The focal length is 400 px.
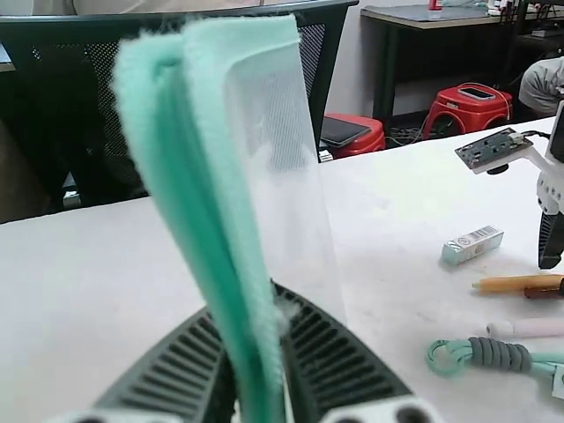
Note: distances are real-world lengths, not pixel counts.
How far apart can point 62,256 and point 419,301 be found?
33.9 centimetres

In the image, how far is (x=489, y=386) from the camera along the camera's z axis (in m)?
0.258

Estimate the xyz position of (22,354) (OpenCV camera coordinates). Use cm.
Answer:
(-19.5, 10.6, 29.8)

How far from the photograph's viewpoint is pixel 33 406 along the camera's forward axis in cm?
25.9

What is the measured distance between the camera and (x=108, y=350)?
293 mm

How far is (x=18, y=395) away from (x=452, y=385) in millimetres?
291

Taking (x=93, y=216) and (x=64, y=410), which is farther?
(x=93, y=216)

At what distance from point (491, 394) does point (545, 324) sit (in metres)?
0.078

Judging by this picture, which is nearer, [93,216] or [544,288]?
[544,288]

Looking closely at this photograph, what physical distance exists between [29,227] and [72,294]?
0.500 feet

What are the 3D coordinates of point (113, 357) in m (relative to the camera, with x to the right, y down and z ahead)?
(-0.122, 0.103, 0.287)

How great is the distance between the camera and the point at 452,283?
0.338 meters

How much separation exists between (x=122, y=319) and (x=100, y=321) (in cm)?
1.8

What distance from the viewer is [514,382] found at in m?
0.257

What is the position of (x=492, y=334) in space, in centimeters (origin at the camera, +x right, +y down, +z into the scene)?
(15.1, 8.7, 28.9)

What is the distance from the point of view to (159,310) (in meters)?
0.319

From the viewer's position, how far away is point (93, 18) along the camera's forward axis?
1.623ft

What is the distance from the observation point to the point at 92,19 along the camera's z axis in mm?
494

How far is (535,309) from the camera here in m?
0.308

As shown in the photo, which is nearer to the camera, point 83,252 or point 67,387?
point 67,387

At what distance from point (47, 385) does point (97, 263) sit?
0.129 metres
